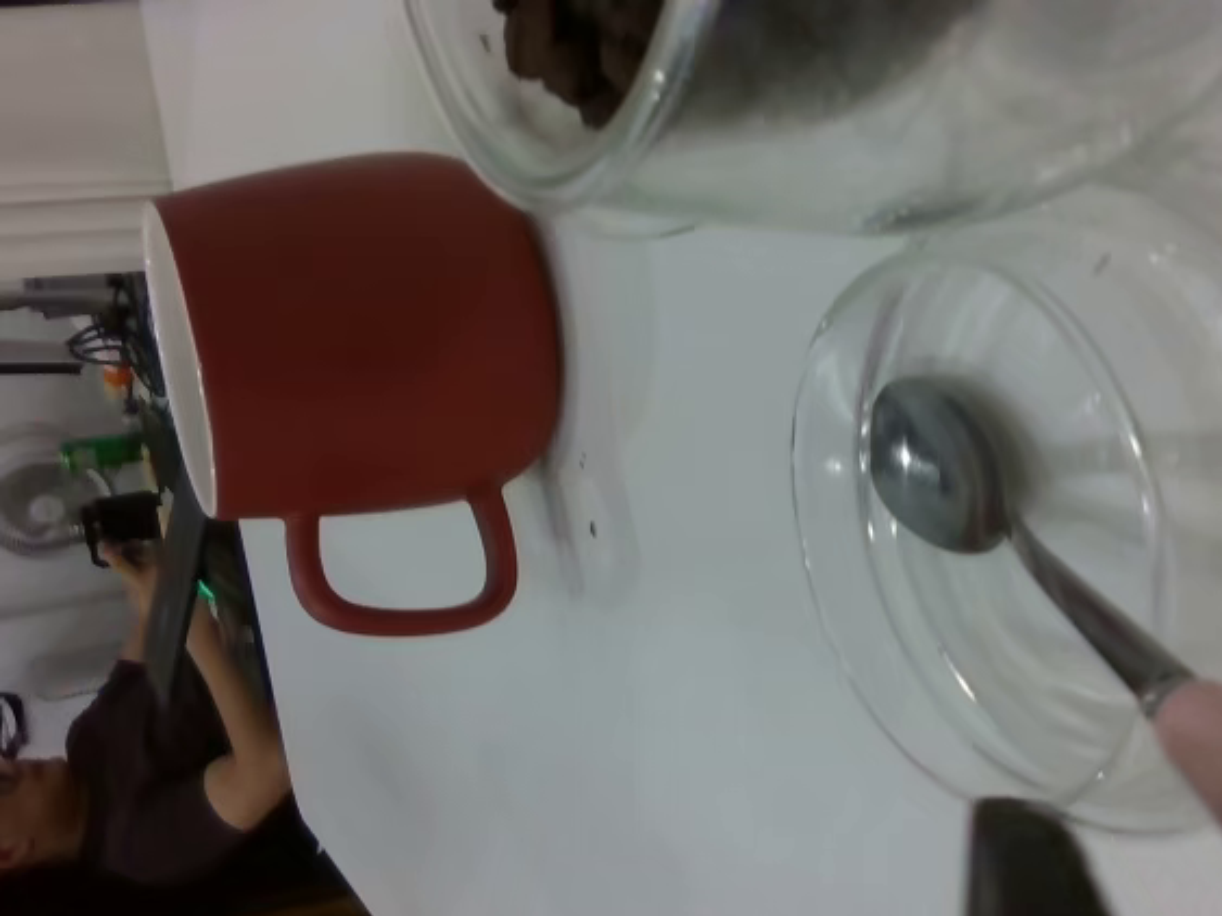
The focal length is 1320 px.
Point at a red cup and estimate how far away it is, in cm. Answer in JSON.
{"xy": [359, 324], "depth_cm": 30.7}
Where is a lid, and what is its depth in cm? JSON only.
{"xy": [1164, 363], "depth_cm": 16.4}
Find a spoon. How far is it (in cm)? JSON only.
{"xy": [934, 500], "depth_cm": 19.5}
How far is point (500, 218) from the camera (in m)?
0.329
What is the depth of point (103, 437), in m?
2.459
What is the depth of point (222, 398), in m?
0.297
